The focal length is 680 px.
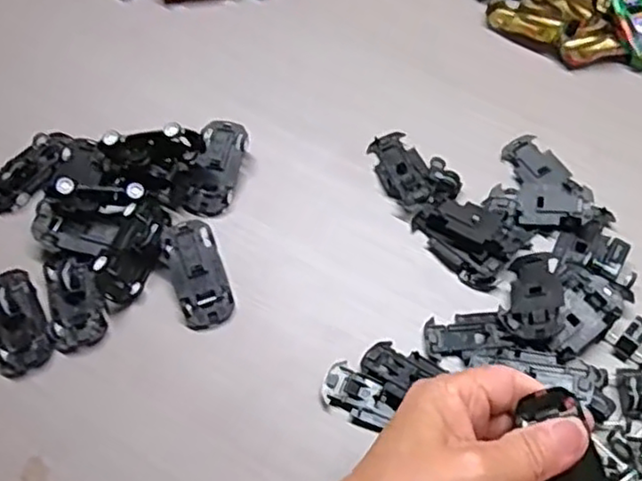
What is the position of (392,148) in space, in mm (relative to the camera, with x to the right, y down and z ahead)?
(51, -62, 464)

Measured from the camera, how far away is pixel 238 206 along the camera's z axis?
1.475 ft

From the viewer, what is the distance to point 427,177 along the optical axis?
17.38 inches

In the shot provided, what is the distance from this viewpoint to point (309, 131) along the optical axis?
485mm

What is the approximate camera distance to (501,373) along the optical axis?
1.031ft

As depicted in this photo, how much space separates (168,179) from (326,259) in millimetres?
113

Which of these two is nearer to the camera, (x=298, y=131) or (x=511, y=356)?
(x=511, y=356)

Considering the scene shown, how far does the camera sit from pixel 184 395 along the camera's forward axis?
1.256 ft

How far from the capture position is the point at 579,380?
357mm

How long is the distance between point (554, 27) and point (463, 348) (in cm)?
27.0

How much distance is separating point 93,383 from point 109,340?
0.085 feet

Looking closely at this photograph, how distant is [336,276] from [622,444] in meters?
0.19

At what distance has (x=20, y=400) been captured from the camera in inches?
15.20

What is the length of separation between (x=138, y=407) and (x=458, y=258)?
20.4cm

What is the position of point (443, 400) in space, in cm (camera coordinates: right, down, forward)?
(5.5, 7.1, 29.4)

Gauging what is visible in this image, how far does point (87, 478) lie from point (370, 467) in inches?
6.60

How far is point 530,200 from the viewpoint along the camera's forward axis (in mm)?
431

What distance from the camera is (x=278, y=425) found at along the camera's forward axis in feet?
1.22

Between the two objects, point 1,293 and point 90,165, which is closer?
point 1,293

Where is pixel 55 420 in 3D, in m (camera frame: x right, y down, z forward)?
(-0.142, 0.098, 0.380)
